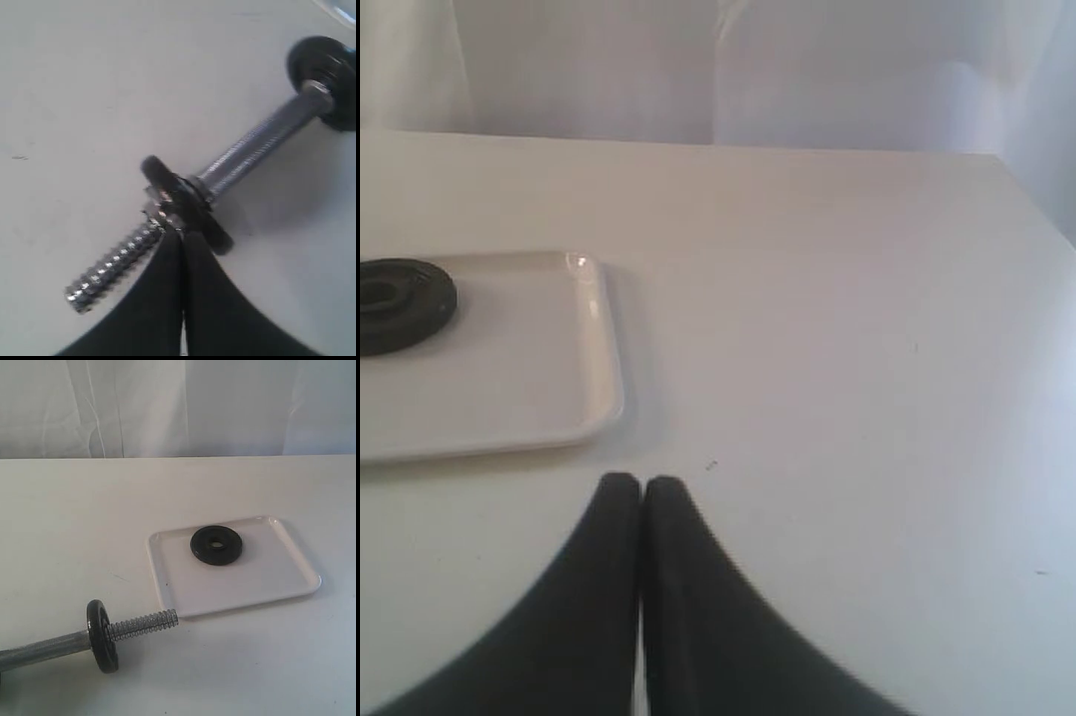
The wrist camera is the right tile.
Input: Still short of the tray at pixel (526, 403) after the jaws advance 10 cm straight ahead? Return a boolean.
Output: true
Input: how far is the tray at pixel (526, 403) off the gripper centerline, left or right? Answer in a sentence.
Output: The side-to-side move that centers the gripper on the tray at pixel (526, 403) is 5.9 cm to the left.
